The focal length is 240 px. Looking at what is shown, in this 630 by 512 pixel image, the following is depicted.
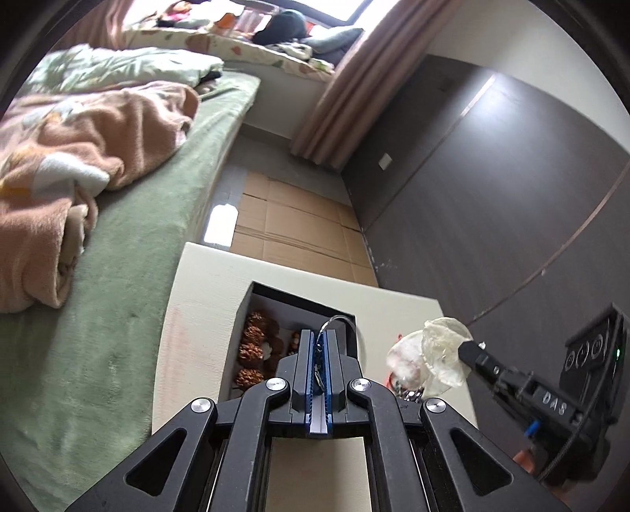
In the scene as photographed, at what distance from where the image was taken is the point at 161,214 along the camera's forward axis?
9.98 inches

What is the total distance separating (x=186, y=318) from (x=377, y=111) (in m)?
1.630

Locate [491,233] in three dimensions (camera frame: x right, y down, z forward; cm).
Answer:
(58.6, -13.6, 65.1)

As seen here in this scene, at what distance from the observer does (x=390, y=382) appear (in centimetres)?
27.4

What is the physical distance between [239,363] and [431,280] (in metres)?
0.866

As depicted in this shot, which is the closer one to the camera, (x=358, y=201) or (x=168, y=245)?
(x=168, y=245)

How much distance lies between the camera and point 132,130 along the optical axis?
228 millimetres

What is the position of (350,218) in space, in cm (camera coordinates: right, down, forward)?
(19.8, -32.7, 139.9)

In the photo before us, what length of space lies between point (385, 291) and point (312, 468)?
27.9 cm

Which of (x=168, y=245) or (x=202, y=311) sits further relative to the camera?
(x=168, y=245)

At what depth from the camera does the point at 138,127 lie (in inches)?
9.27

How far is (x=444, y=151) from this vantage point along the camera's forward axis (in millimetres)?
881

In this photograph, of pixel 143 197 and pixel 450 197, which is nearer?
pixel 143 197

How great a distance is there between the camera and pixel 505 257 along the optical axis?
1.947 feet

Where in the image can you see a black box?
(252, 311)

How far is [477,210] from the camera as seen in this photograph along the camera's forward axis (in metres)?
0.715

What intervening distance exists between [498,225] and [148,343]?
910 millimetres

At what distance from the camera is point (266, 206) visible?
3.595 ft
